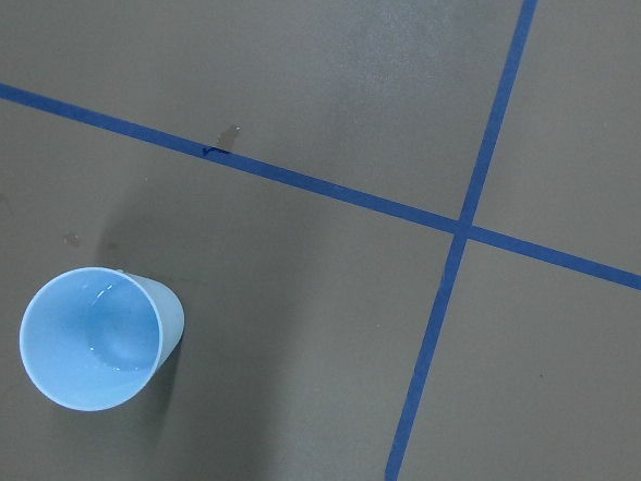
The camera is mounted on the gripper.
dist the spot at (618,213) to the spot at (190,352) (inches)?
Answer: 12.5 inches
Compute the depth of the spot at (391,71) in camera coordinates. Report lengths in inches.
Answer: 14.0 inches
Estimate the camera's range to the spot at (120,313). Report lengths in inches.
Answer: 13.4 inches
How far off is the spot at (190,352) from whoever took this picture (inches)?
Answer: 13.9 inches
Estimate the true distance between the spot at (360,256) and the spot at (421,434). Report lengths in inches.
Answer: 5.2 inches
